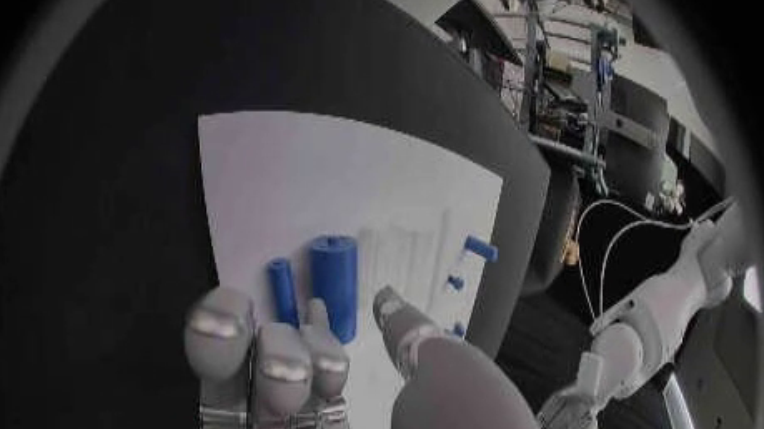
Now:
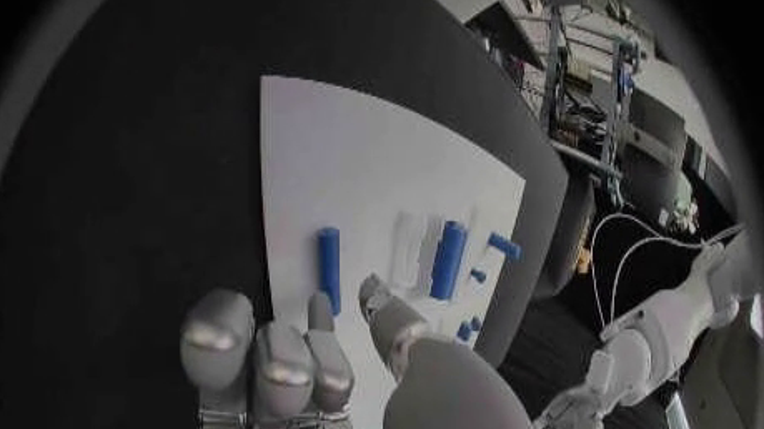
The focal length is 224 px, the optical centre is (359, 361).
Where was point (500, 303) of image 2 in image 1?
[485, 305]
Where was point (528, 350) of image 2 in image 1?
[520, 347]
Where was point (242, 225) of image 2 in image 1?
[197, 262]
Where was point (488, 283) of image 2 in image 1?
[468, 288]
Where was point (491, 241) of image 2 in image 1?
[468, 246]
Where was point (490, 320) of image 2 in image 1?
[475, 324]
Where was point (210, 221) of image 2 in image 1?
[167, 263]
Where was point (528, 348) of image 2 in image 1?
[520, 345]
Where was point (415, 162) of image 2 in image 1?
[374, 174]
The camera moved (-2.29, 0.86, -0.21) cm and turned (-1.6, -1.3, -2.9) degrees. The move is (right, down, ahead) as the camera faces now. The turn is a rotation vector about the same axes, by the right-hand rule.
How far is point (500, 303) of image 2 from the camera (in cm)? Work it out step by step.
Same point in image 1: (485, 305)
Lens distortion: too large to triangulate
Depth by eye ~ 42.2 cm
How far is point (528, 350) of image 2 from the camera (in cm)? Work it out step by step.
Same point in image 1: (520, 347)
Lens distortion: too large to triangulate
Depth by eye ~ 145.1 cm
